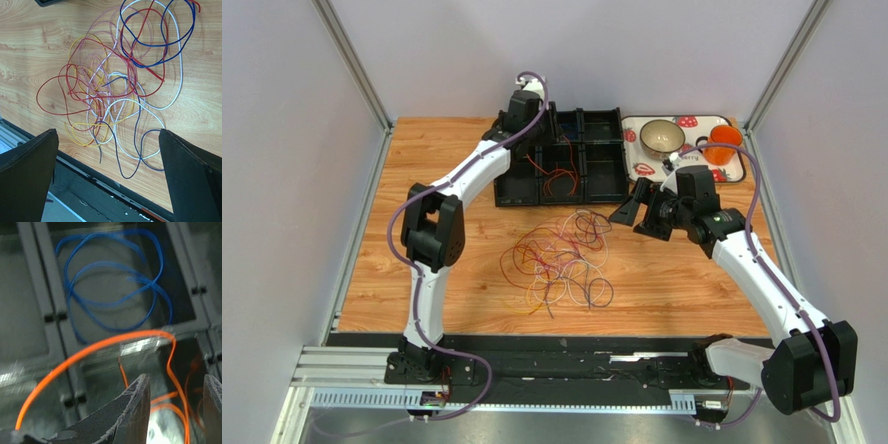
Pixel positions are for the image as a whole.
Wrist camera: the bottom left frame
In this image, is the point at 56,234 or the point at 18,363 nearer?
the point at 18,363

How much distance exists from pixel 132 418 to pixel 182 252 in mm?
201

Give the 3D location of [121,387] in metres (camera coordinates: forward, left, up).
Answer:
(0.299, -0.011, -0.057)

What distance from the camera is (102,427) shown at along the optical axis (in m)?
0.081

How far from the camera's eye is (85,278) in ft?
1.050

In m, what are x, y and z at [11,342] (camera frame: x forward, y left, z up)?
(0.297, 0.092, -0.010)

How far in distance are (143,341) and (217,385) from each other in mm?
112

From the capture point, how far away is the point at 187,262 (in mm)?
250

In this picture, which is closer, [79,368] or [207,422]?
[207,422]

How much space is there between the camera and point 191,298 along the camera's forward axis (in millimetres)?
240

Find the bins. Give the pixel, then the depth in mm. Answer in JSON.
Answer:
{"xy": [203, 292], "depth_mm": 247}

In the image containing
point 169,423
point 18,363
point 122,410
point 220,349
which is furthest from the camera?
point 169,423

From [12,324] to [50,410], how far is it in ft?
0.299

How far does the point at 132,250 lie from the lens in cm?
33.4

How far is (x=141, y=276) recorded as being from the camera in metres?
0.327

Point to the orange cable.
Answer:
(92, 348)

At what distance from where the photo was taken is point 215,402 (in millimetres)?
97

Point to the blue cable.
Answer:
(112, 286)

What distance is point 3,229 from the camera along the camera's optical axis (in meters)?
0.313

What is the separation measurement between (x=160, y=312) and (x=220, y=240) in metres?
0.134
